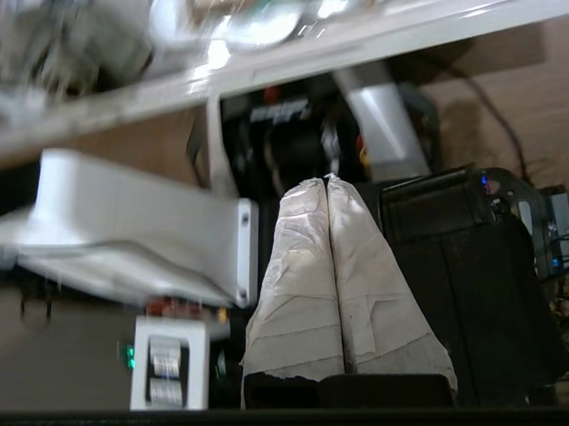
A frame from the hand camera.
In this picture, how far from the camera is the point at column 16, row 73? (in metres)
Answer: The point at column 16, row 73 appears at a camera distance of 0.625 m.
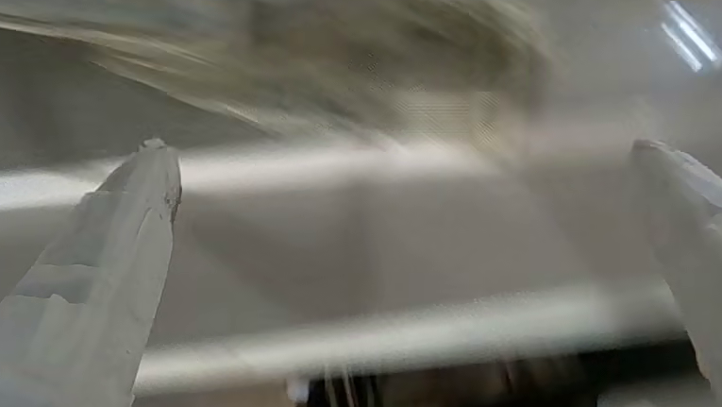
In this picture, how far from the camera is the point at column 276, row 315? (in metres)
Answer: The point at column 276, row 315 appears at a camera distance of 0.180 m.
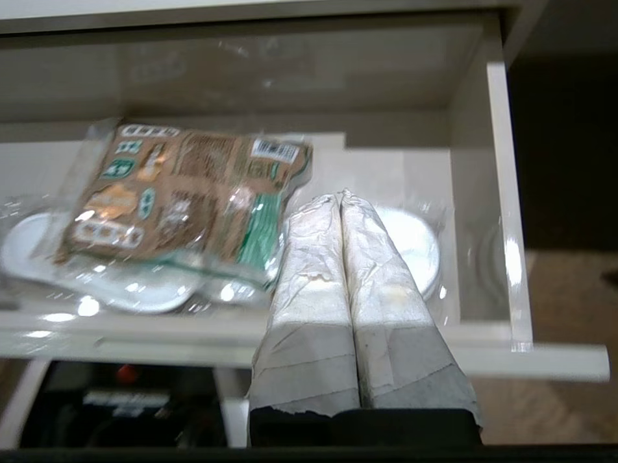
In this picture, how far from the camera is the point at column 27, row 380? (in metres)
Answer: The point at column 27, row 380 appears at a camera distance of 0.641 m.
